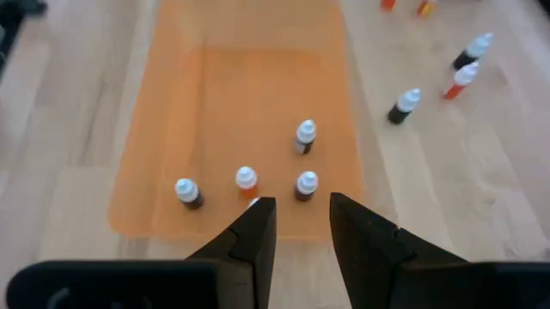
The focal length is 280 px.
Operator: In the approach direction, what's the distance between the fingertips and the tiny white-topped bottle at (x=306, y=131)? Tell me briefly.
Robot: The tiny white-topped bottle at (x=306, y=131) is 15.7 centimetres ahead.
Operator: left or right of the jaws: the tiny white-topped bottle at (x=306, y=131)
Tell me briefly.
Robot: It's right for the tiny white-topped bottle at (x=306, y=131).
